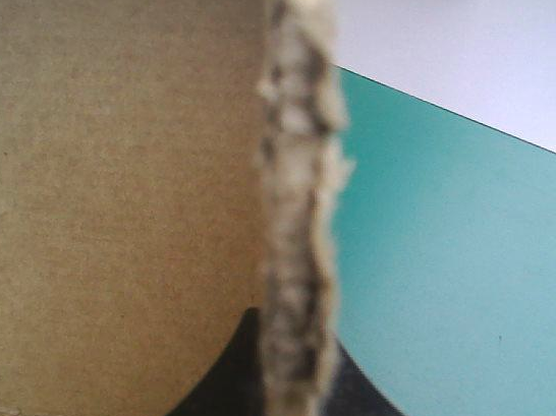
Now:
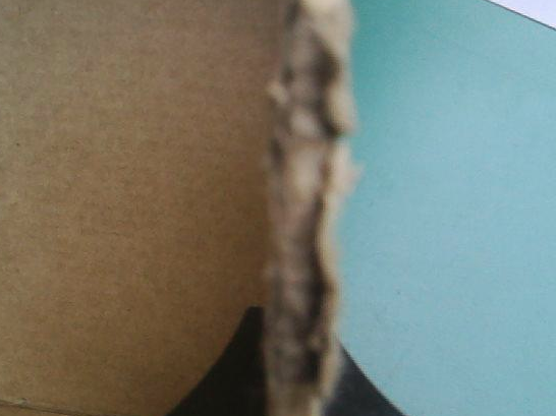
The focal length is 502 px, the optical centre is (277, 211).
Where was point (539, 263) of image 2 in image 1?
[408, 255]
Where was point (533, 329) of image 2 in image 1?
[397, 295]
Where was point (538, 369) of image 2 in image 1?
[396, 320]
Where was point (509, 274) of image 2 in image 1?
[387, 261]
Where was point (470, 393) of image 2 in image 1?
[350, 332]
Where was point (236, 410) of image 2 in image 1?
on the gripper
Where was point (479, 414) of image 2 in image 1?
[353, 345]
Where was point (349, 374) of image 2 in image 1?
on the gripper
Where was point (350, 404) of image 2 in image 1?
on the gripper
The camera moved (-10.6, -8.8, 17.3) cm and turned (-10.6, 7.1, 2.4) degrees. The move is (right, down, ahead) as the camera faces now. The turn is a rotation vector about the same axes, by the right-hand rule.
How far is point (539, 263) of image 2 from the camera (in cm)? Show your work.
Same point in image 1: (408, 255)
Lens distortion: small
Corrected for the turn = (408, 255) rotated by (10.6, -7.1, -2.4) degrees = (343, 158)
Disparity in x = 343 − 539 = -196 px
Pixels from centre = 343 − 277 = 66 px
Depth = (focal length × move right − pixels from centre × move ahead) / disparity = (502 × (-10.6) − 66 × 17.3) / (-196) = (-5321.2 − 1141.8) / (-196) = -6463 / (-196) = 33.0 cm
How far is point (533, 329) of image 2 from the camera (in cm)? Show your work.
Same point in image 1: (397, 295)
Lens distortion: small
Corrected for the turn = (397, 295) rotated by (10.6, -7.1, -2.4) degrees = (333, 197)
Disparity in x = 333 − 533 = -200 px
Pixels from centre = 333 − 277 = 56 px
Depth = (focal length × move right − pixels from centre × move ahead) / disparity = (502 × (-10.6) − 56 × 17.3) / (-200) = (-5321.2 − 968.8) / (-200) = -6290 / (-200) = 31.4 cm
